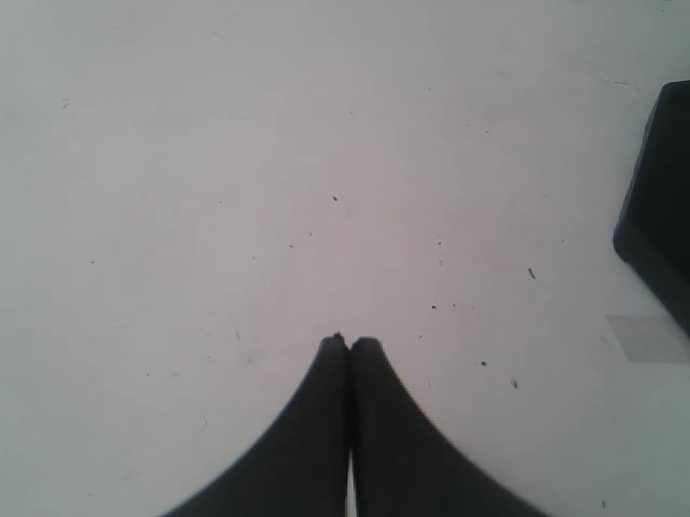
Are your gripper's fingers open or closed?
Closed, or nearly closed
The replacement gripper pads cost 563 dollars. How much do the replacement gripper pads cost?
563 dollars
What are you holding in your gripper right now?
Nothing
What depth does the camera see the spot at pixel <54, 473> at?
approx. 23.1 centimetres
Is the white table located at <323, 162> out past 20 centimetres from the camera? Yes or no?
yes
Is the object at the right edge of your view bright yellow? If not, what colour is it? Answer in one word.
Black
